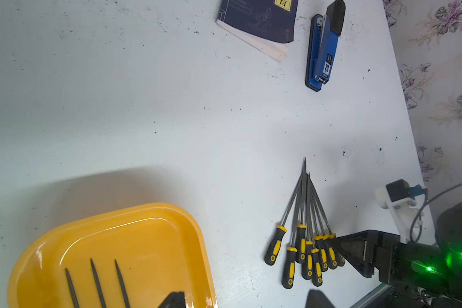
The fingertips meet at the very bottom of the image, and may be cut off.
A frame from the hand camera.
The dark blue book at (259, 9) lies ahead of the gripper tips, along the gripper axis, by 40.0 centimeters.
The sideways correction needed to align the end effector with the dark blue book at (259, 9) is 2.1 centimeters to the right.
